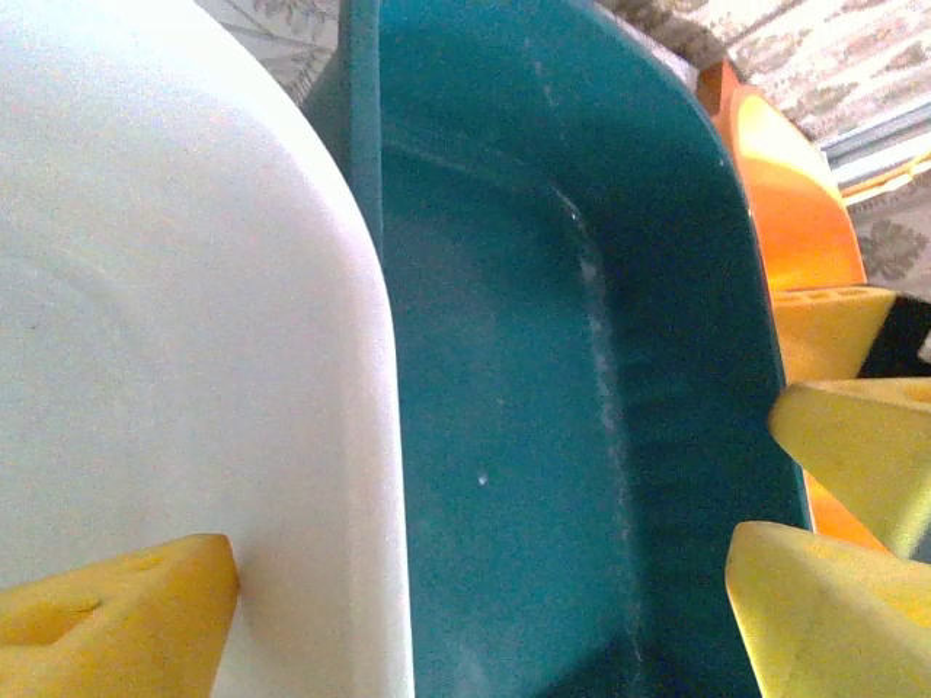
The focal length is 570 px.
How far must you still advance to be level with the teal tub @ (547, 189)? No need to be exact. Roughly 15 cm.
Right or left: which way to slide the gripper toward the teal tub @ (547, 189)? Looks like right.
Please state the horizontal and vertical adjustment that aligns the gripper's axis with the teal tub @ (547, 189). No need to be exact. Move the gripper 3 cm to the right and 3 cm up.
